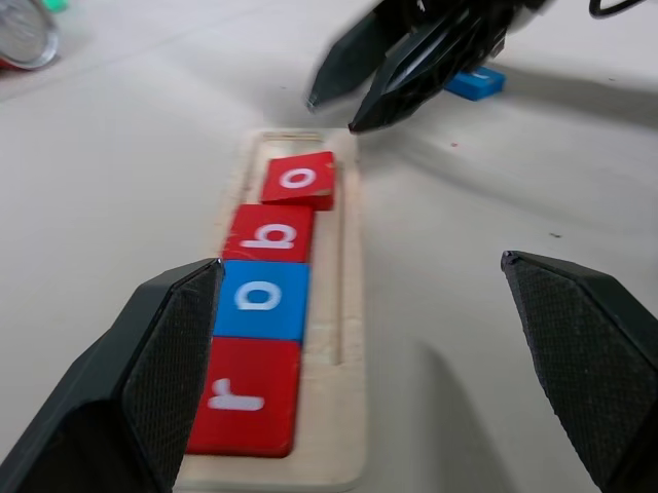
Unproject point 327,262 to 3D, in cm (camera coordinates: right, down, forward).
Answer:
(-0.1, 0.6, 15.8)

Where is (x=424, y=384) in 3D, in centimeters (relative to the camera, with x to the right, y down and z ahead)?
(2.9, 4.2, 12.3)

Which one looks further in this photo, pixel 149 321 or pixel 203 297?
pixel 203 297

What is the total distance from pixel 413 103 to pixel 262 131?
0.286ft

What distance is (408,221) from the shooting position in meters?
0.176

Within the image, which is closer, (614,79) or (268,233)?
(268,233)

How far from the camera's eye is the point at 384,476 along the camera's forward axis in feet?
0.347

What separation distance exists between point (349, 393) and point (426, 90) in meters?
0.139

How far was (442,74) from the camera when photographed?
183mm

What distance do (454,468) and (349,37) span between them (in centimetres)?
19.7

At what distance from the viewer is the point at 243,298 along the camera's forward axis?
134 millimetres

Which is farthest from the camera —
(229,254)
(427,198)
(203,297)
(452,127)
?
(452,127)

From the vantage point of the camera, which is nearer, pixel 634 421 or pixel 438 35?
pixel 634 421

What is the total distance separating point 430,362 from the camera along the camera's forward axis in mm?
129

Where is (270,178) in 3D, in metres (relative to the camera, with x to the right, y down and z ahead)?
(-0.027, -0.032, 0.185)

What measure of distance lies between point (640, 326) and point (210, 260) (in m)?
0.086

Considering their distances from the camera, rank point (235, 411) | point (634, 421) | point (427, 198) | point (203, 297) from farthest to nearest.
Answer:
point (427, 198), point (235, 411), point (203, 297), point (634, 421)

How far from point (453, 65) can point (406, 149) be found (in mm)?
47

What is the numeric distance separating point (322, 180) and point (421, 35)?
0.077m

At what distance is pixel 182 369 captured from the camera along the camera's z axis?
7.4 cm

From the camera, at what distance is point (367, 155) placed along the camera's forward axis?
211 millimetres

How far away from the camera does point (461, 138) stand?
0.223 metres

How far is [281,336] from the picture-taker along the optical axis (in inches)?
4.88
